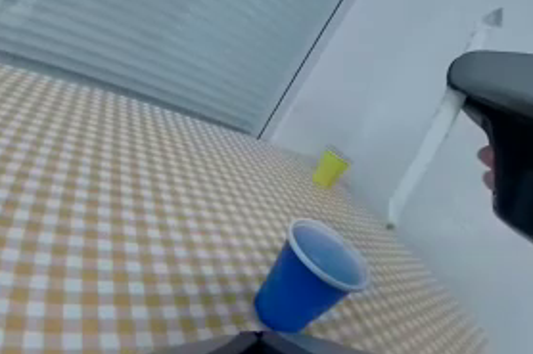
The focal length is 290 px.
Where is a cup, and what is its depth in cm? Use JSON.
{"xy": [311, 276], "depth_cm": 18.4}
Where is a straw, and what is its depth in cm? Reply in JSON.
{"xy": [422, 161], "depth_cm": 16.3}
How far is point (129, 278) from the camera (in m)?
0.192
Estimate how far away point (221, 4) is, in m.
0.470
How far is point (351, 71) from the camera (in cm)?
65.5
